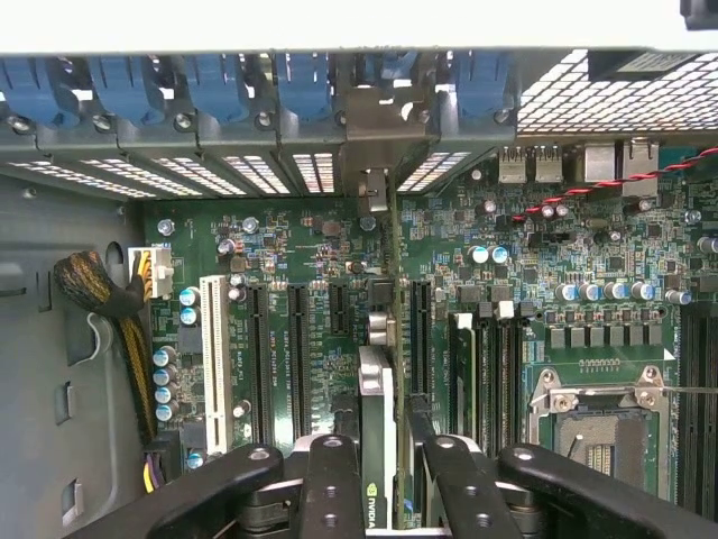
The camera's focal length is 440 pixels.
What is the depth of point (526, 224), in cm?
22.4
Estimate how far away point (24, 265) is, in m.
0.143
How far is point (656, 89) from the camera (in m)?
0.138
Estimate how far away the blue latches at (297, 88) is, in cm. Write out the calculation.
Physical span: about 1.2 cm
Edge pixels: (278, 90), (330, 85)
Span in the image = sqrt((330 - 278)^2 + (90 - 85)^2) = 52 px
Depth = focal length * physical span / span in the image = 440 * 1.2 / 52 = 10.2 cm
